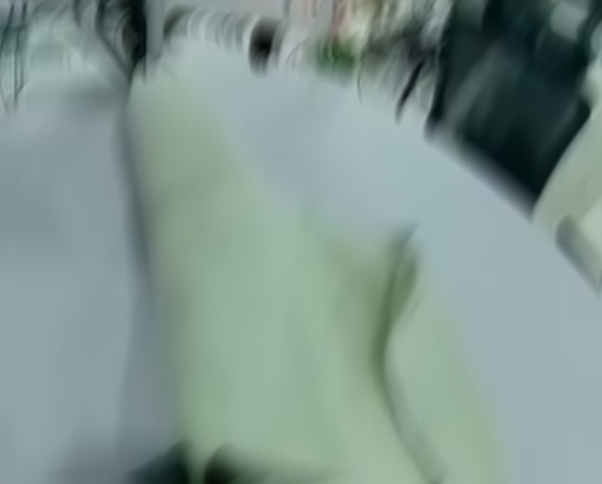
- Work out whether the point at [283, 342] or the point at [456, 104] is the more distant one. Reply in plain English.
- The point at [456, 104] is more distant.
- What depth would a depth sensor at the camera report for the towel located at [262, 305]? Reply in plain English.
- Estimated at 16.7 centimeters.
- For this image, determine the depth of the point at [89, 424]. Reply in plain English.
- The depth is 10.9 centimeters.
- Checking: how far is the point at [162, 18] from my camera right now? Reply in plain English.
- About 27.5 centimeters from the camera.
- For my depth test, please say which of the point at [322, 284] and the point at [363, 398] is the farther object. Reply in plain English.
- Looks like the point at [322, 284].
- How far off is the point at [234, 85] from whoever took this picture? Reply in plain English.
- Its depth is about 43.7 centimeters.
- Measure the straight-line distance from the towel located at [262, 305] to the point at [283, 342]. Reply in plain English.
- approx 2.2 centimeters
